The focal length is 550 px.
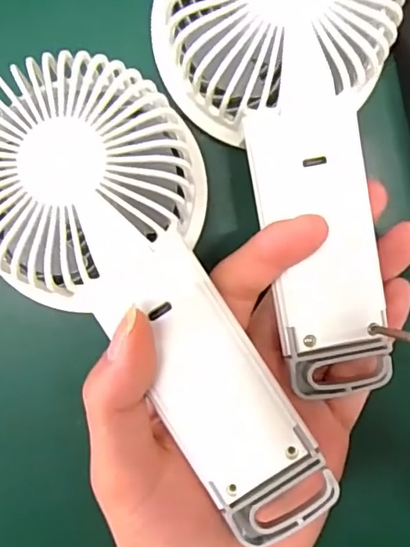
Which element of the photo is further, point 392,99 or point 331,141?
point 392,99

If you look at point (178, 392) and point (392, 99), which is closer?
point (178, 392)

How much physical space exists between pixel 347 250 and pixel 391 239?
2.2cm

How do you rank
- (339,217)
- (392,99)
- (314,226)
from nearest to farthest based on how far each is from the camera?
(314,226) → (339,217) → (392,99)

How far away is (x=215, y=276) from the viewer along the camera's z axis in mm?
200

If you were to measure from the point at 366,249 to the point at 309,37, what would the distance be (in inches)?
2.91

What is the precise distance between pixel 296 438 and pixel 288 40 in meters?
0.131

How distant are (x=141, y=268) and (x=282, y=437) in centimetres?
7.2

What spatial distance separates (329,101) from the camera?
0.627 ft

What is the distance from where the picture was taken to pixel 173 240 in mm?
186

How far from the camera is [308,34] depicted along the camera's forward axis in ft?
0.612

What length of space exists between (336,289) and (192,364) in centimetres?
5.9

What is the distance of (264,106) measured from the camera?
19.3cm

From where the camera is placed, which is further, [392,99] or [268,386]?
[392,99]

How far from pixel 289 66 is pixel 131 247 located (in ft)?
0.259

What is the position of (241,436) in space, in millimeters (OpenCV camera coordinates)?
(12, 54, 177)

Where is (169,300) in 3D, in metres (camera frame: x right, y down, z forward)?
(-0.012, 0.009, 0.180)

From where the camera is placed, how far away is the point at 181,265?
0.606 feet

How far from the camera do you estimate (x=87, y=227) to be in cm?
17.7

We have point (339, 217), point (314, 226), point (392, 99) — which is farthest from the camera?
point (392, 99)

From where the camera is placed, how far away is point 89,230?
177 millimetres

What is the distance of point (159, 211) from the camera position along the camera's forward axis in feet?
0.606

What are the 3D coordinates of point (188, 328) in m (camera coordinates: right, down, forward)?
(-0.006, 0.018, 0.179)
